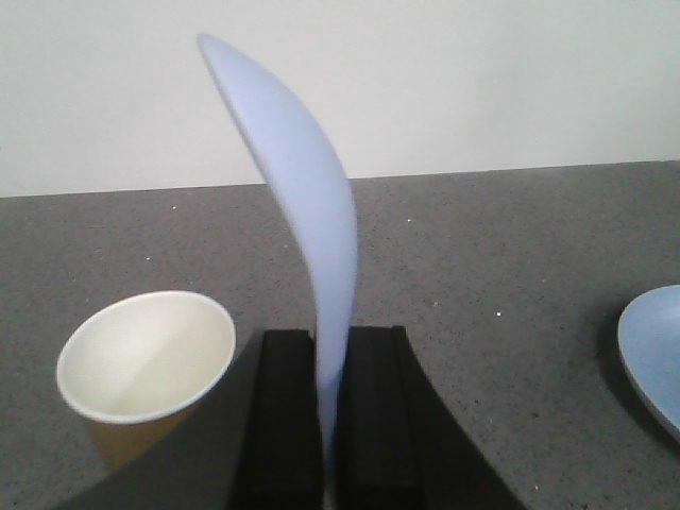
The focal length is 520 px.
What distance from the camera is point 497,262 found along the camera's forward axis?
22.14 inches

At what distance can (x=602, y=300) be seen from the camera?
0.51m

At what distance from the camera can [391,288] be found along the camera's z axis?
0.52 m

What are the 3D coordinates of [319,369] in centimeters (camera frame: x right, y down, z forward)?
(-0.1, 2.5, 9.6)

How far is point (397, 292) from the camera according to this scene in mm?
518

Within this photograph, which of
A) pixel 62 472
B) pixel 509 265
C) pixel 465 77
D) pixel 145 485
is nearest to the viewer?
pixel 145 485

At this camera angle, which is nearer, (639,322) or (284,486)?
(284,486)

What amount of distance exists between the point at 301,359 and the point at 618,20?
0.72 meters

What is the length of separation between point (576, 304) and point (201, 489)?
0.51 m

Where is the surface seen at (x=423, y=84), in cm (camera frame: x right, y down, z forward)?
(12.2, -18.8, 66.7)

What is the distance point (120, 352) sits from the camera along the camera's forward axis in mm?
295

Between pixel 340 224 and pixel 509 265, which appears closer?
pixel 340 224

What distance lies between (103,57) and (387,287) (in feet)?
1.33

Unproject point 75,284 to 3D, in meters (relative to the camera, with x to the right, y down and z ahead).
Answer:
(-0.247, 0.050, 0.521)

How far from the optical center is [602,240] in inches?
23.59

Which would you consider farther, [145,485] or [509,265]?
[509,265]

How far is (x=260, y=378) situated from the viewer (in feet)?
0.31

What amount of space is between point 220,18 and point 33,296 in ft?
1.16

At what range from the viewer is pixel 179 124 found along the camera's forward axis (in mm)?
649

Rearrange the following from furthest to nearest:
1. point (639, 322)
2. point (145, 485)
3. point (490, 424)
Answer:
point (639, 322)
point (490, 424)
point (145, 485)

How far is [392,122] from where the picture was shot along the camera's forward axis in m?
0.69

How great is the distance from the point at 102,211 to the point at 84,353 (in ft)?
1.30

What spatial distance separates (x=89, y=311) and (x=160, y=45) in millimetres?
308
